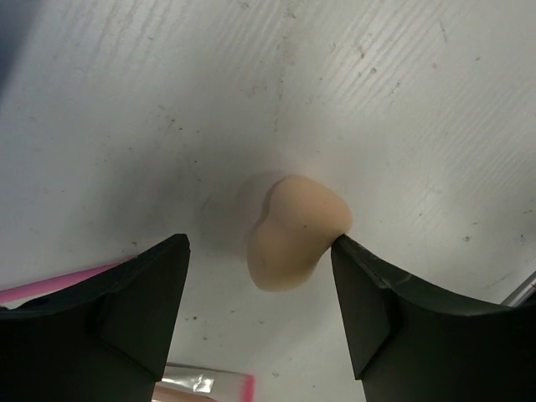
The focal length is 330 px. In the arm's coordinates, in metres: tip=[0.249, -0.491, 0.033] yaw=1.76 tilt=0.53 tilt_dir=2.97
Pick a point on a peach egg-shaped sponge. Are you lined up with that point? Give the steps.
Peach egg-shaped sponge: pixel (304, 218)
Where the gripper would land: (257, 241)
Gap right in the image ≈ 0.016 m
Gap up in the image ≈ 0.018 m
Image right, in the arm's axes = (cos(yaw), sin(yaw)) = (cos(1.76), sin(1.76)) = (-0.188, 0.982)
Image up, in the arm's axes = (-sin(yaw), cos(yaw)) = (-0.982, -0.188)
Move = gap right × image right + gap up × image up = 0.016 × (-0.188, 0.982) + 0.018 × (-0.982, -0.188) = (-0.021, 0.012) m
Target = tip + move = (0.249, -0.491) + (-0.021, 0.012) = (0.228, -0.479) m
Length of the move = √((-0.021)² + 0.012²) = 0.024 m
Lined up (within 0.02 m)? 0.024 ≥ 0.02, so no
